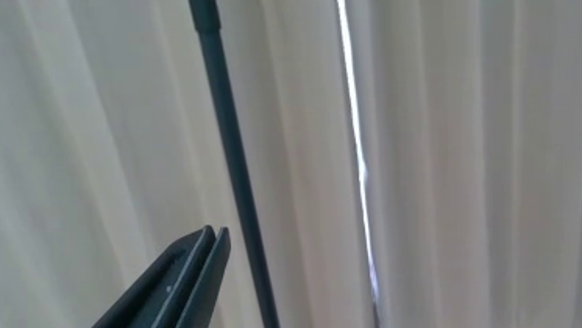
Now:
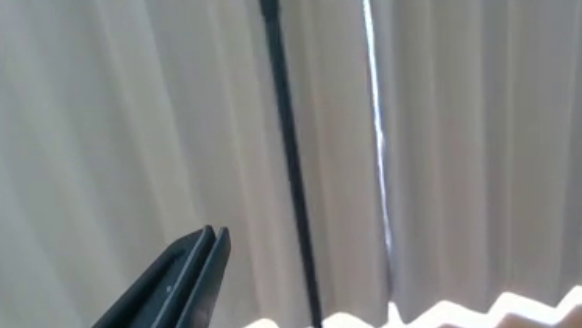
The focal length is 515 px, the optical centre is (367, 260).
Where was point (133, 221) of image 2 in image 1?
[80, 261]
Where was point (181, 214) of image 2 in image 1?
[133, 254]
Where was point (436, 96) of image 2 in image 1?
[428, 117]
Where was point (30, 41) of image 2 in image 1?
out of view
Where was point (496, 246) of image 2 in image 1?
[501, 287]
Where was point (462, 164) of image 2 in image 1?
[460, 196]
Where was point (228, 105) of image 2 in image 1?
[182, 130]
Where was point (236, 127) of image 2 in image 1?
[192, 155]
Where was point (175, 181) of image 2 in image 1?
[125, 218]
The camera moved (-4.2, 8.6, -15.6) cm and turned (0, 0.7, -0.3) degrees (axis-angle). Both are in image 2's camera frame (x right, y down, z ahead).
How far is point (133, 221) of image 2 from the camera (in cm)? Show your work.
Match in image 1: (80, 261)
Lens distortion: small
With the camera's turn undone = (80, 261) rotated by (0, -0.7, 0.3) degrees = (72, 259)
Parallax in x = 72 - 133 = -61 px
Pixels from centre = 72 - 367 = -295 px
Depth = (focal length · move right - pixels from centre · move ahead) / parallax = (515 · (-4.2) - (-295) · (-15.6)) / (-61) = (-2163 - 4602) / (-61) = -6765 / (-61) = 110.9 cm
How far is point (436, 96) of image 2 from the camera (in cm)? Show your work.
Match in image 1: (428, 117)
Lens distortion: small
With the camera's turn undone = (428, 117) rotated by (0, -0.7, 0.3) degrees = (422, 118)
Parallax in y = 118 - 96 = 22 px
Pixels from centre = 118 - 260 = -142 px
Depth = (focal length · move down - pixels from centre · move ahead) / parallax = (515 · 8.6 - (-142) · (-15.6)) / 22 = (4429 - 2215.2) / 22 = 2213.8 / 22 = 100.6 cm
